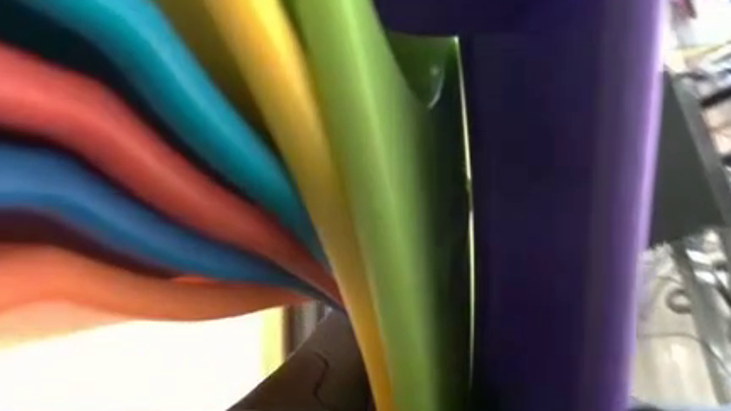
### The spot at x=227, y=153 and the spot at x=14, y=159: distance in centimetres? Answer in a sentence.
The spot at x=227, y=153 and the spot at x=14, y=159 sit about 3.1 cm from each other.

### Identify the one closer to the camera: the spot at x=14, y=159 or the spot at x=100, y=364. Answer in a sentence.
When the spot at x=14, y=159 and the spot at x=100, y=364 are compared by distance to the camera, the closer is the spot at x=14, y=159.

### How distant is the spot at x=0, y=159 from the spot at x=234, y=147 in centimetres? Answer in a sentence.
A string stretched from the spot at x=234, y=147 to the spot at x=0, y=159 would measure 3.4 cm.

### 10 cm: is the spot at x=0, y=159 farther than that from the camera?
nope

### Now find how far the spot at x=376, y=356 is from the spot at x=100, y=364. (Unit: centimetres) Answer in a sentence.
The spot at x=376, y=356 lies at a distance from the spot at x=100, y=364 of about 19.5 cm.

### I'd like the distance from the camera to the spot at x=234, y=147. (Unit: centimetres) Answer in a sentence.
The spot at x=234, y=147 appears at a camera distance of 6.7 cm.

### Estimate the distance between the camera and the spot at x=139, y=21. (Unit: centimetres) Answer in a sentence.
Along the camera's viewing axis, the spot at x=139, y=21 is 6.1 cm out.

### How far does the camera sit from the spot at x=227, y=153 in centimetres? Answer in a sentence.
From the lens, the spot at x=227, y=153 is about 6.7 cm away.

